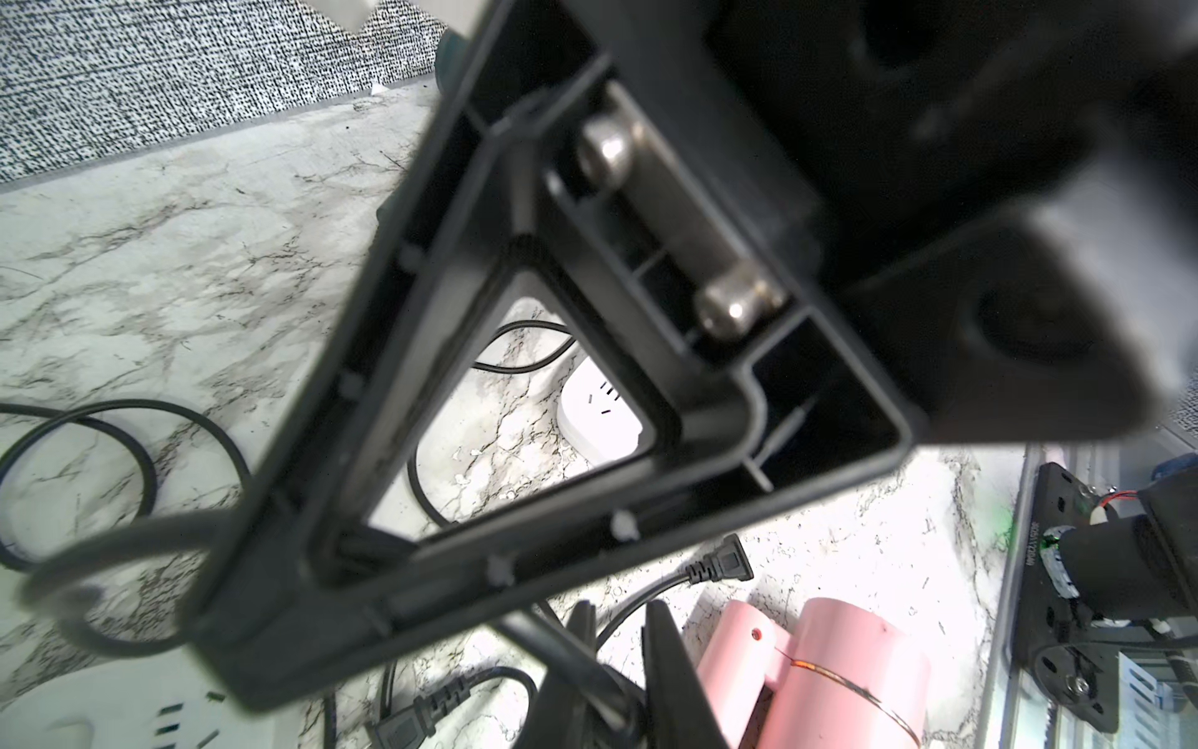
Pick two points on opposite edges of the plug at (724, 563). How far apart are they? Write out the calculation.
Actual size ≈ 4.0 cm
Edge pixels: (689, 580), (746, 554)
Size in the image = √((746 − 689)² + (580 − 554)²) = 63 px
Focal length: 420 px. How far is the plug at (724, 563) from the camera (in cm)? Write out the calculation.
Distance = focal length × actual size / size in the image = 420 × 4.0 / 63 = 26.7 cm
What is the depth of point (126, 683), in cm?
16.7
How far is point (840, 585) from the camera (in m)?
0.293
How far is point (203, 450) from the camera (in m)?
0.236
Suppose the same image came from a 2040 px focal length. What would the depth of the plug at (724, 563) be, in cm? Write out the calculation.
Distance = focal length × actual size / size in the image = 2040 × 4.0 / 63 = 129.5 cm
